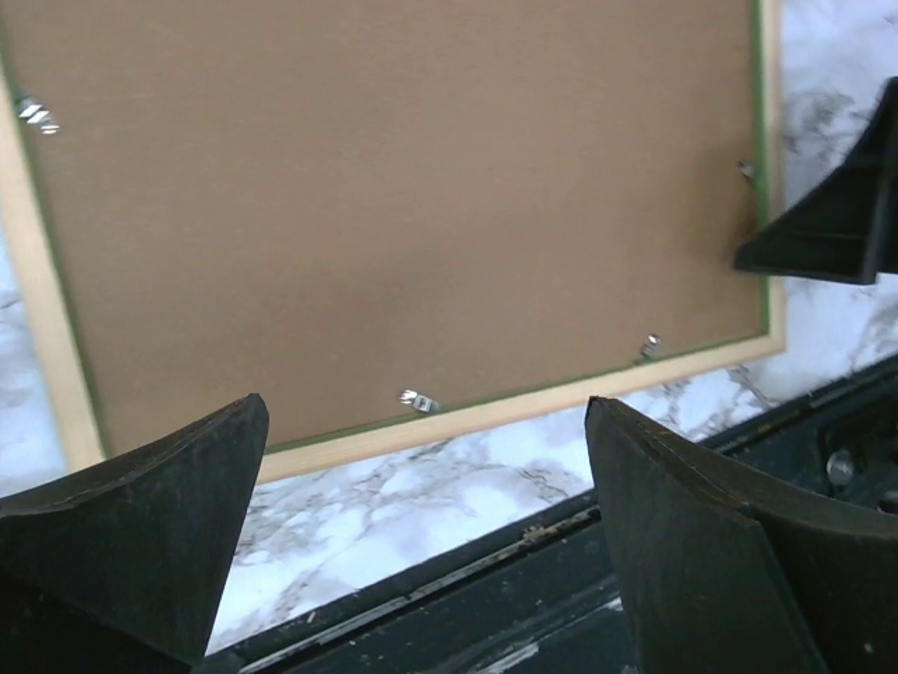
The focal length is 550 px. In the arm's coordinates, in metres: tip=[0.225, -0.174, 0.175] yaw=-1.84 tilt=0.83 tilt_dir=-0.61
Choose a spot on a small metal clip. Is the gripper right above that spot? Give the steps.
Small metal clip: pixel (413, 399)
Going straight down, the gripper lands at: (340, 348)
Offset right in the picture ≈ 0.041 m
Offset up in the picture ≈ -0.031 m
Picture right, in the arm's axes = (cos(yaw), sin(yaw)) = (cos(-1.84), sin(-1.84)) = (-0.266, -0.964)
Picture up, in the arm's axes = (-sin(yaw), cos(yaw)) = (0.964, -0.266)
Move = offset right × picture right + offset up × picture up = 0.041 × (-0.266, -0.964) + (-0.031) × (0.964, -0.266) = (-0.041, -0.031) m
New position = tip + move = (0.225, -0.174) + (-0.041, -0.031) = (0.184, -0.205) m
Distance to move = √((-0.041)² + (-0.031)²) = 0.051 m
Lined up (within 0.02 m)? 0.051 ≥ 0.02, so no
